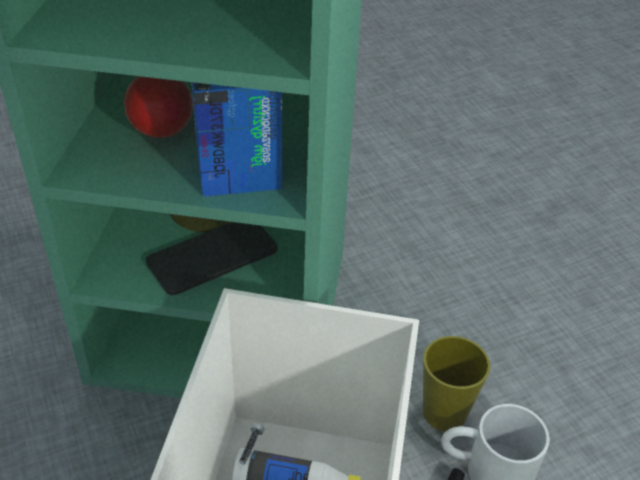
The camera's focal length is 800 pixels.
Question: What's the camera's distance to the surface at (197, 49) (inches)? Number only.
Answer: 26.8

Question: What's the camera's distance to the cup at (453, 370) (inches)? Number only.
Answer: 38.1

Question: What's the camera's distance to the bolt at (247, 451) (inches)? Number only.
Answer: 34.2

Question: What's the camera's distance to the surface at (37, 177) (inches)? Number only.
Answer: 30.2

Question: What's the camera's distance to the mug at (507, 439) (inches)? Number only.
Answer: 36.8

